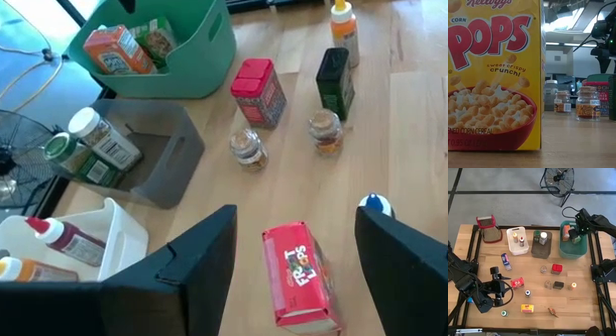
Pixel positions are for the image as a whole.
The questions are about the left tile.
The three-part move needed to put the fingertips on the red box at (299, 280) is 1.4 cm to the right, 10.8 cm down and 10.0 cm forward.
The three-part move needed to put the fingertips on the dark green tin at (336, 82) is 7.5 cm to the right, 1.2 cm up and 31.0 cm forward.
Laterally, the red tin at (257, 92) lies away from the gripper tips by 2.1 cm to the left.
